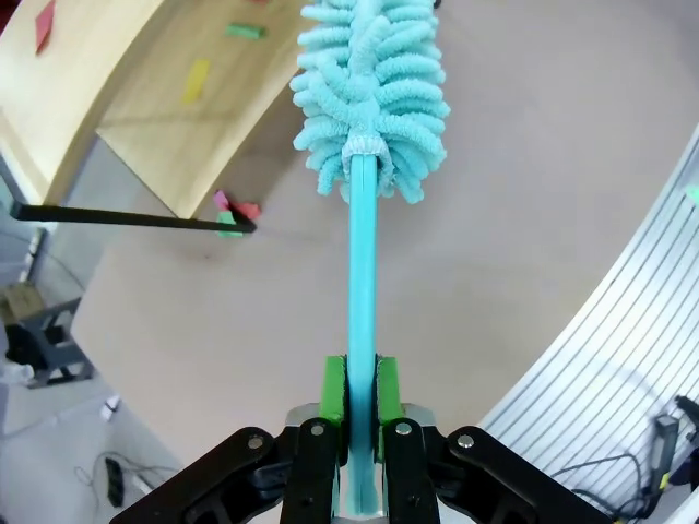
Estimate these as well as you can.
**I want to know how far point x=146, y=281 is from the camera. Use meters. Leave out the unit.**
0.557

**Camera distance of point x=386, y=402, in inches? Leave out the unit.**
4.7

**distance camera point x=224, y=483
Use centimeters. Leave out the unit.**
8.3

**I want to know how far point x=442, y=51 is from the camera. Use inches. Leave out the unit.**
18.1

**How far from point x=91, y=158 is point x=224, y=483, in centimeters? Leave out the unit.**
211.2

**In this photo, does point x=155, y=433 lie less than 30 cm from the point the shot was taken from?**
No.

